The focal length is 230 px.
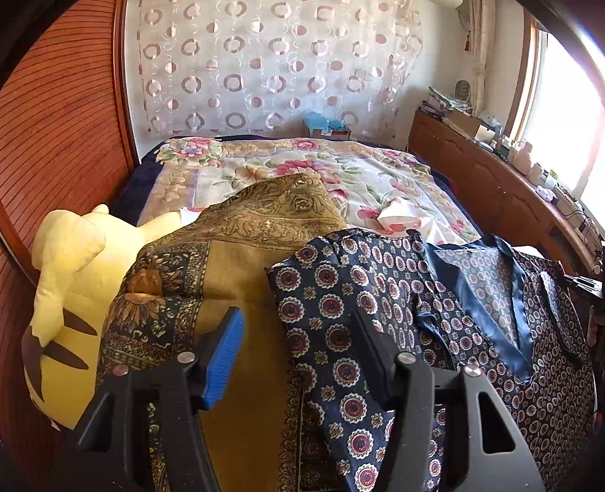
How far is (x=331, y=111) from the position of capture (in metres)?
1.61

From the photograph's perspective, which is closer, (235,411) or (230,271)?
(235,411)

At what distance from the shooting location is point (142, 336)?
0.325ft

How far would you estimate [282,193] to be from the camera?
21.3 cm

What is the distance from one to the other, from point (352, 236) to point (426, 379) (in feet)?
0.38

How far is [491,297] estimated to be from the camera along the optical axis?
21.5 cm

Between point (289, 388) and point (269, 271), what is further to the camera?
point (269, 271)

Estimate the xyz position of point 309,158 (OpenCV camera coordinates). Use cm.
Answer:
(3.1, -38.4, 98.3)

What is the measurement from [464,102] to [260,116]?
1.69 metres

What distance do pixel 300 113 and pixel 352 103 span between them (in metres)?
0.41

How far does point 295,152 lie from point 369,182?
14.23 inches

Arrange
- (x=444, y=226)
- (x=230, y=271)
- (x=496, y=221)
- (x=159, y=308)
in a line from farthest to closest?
(x=496, y=221) → (x=444, y=226) → (x=230, y=271) → (x=159, y=308)

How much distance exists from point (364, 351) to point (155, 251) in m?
0.14

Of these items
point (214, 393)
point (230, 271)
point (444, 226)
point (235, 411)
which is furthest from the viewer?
point (444, 226)

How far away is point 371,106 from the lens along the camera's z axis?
1585mm

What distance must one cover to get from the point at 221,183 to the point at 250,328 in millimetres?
737

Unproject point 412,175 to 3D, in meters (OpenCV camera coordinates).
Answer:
(0.537, -0.345, 1.025)

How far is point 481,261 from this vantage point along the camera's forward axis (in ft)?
0.84

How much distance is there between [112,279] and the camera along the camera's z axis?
24.9cm

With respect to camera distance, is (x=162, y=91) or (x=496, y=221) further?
(x=162, y=91)

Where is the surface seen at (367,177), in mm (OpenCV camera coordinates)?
(274, -289, 935)

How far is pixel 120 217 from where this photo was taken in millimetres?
523

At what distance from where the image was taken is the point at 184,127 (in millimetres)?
1493
